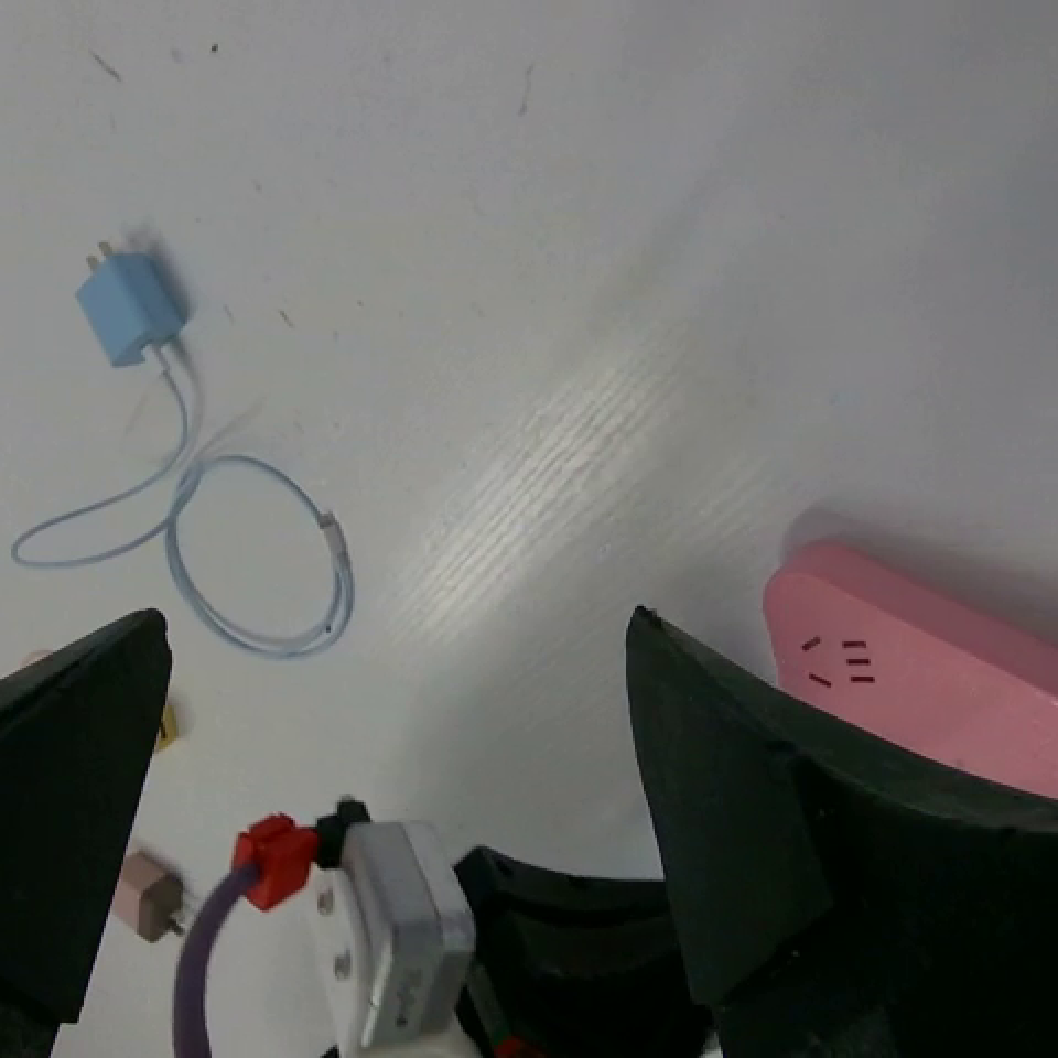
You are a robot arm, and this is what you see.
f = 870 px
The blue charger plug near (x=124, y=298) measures 4.3 cm across.
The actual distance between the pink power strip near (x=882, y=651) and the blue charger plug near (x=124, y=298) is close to 36.5 cm.
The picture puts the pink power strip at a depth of 28.5 cm.
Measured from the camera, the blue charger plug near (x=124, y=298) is 42.6 cm away.
